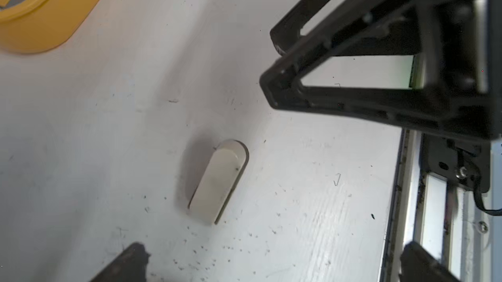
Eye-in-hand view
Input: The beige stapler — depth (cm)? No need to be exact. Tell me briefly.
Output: I'd say 22 cm.
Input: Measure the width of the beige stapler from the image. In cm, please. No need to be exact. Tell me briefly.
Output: Close to 3 cm.
